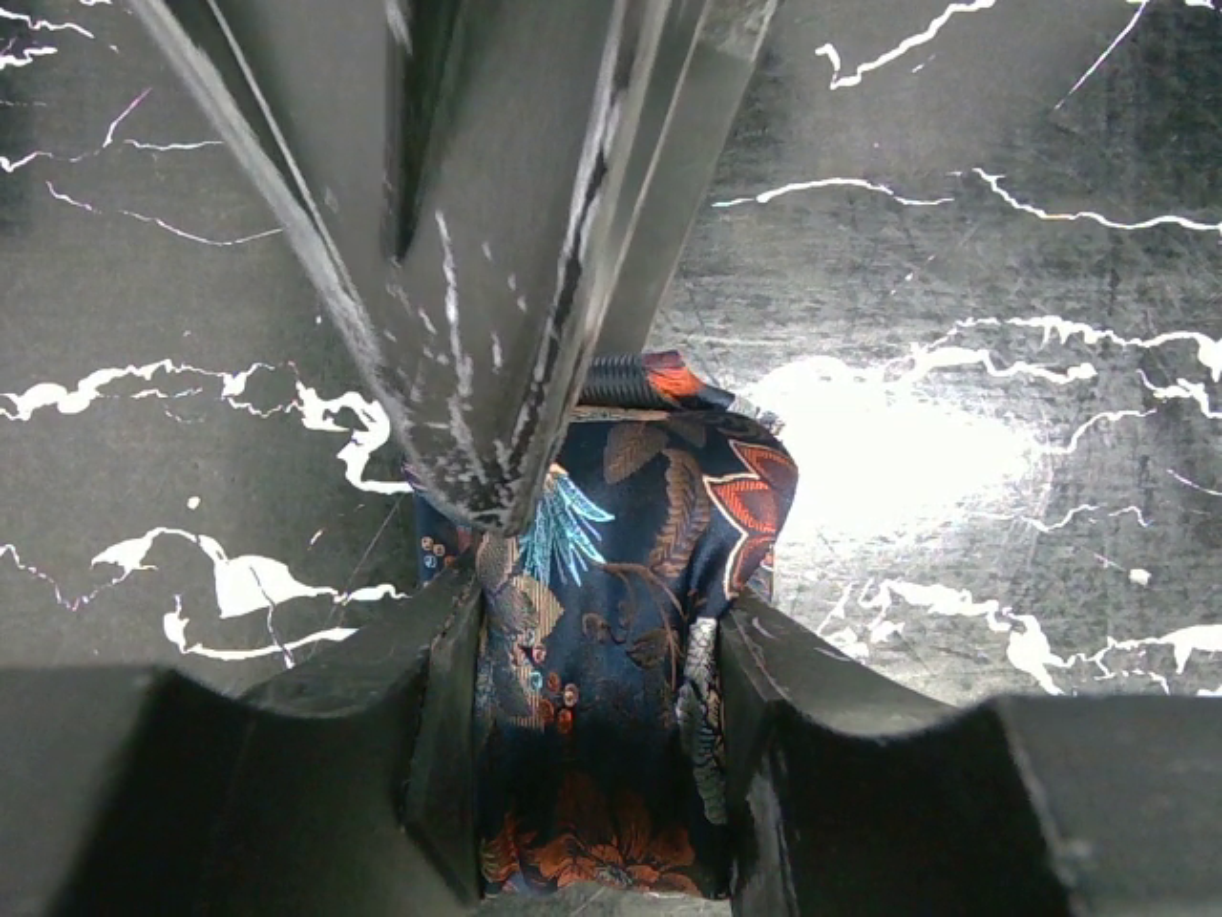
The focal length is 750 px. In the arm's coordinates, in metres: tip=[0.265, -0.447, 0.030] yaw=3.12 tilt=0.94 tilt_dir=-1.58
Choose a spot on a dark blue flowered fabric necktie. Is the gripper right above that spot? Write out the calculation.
Dark blue flowered fabric necktie: at (673, 478)
Spot straight below the gripper: (604, 562)
Error right in the picture ≈ 0.012 m
Error up in the picture ≈ 0.014 m
Picture right, in the arm's axes = (cos(yaw), sin(yaw)) = (cos(3.12), sin(3.12)) = (-1.000, 0.022)
Picture up, in the arm's axes = (-sin(yaw), cos(yaw)) = (-0.022, -1.000)
Move = error right × picture right + error up × picture up = 0.012 × (-1.000, 0.022) + 0.014 × (-0.022, -1.000) = (-0.012, -0.014) m
Target = tip + move = (0.265, -0.447) + (-0.012, -0.014) = (0.253, -0.461) m
Length of the move = √((-0.012)² + (-0.014)²) = 0.018 m
Lined up (within 0.02 m)? 0.018 < 0.02, so yes
